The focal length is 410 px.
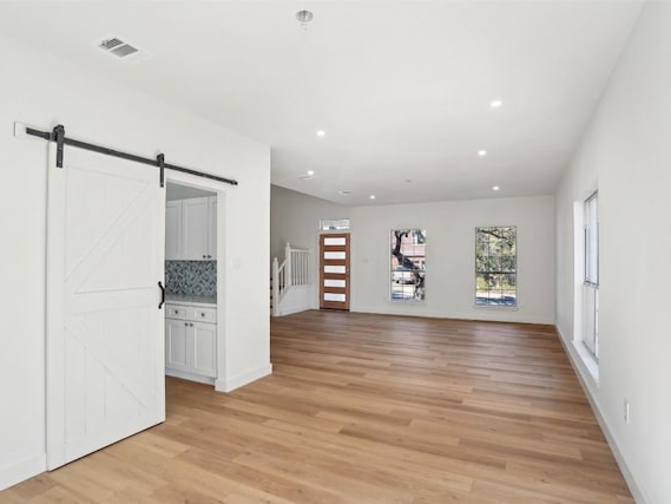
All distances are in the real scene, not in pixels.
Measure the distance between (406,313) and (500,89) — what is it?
7.20 m

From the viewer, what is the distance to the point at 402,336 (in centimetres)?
719

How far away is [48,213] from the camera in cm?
263

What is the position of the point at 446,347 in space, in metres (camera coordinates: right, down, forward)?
(1.69, 1.46, 6.36)

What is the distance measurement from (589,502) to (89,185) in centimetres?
371

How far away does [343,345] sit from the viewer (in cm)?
650

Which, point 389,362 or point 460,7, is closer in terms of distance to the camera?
point 460,7

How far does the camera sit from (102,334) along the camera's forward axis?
2.97 metres

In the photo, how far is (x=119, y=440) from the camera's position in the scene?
10.00 ft

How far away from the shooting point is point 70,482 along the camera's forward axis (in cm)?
248

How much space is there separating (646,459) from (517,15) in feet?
8.05

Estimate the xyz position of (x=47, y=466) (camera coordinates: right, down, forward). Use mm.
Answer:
(-1845, 1375, 2595)

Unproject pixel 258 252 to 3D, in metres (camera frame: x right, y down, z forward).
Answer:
(-0.87, 0.00, 4.65)

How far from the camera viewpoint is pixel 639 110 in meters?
2.33

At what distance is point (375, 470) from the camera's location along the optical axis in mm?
2671

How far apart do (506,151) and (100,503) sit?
5145 millimetres

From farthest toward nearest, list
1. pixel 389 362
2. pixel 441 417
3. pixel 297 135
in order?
pixel 389 362 → pixel 297 135 → pixel 441 417

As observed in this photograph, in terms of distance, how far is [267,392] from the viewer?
4.18 m

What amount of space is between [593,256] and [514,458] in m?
2.80

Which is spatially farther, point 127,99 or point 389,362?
point 389,362

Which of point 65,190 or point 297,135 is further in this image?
point 297,135

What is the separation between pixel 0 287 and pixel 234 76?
2.03 m

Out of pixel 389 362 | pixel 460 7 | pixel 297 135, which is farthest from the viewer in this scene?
pixel 389 362
